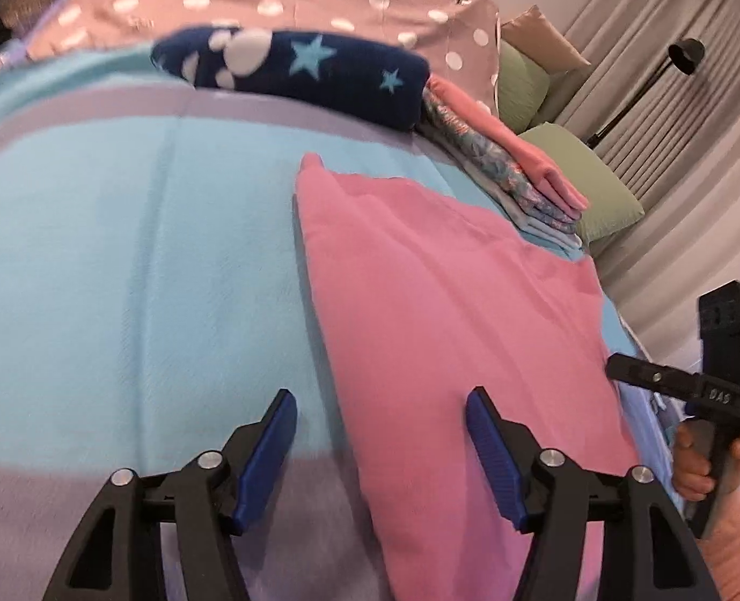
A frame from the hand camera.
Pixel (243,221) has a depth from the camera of 0.17 metres.
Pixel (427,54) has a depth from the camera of 0.80 metres.
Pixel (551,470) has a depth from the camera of 0.07 metres.
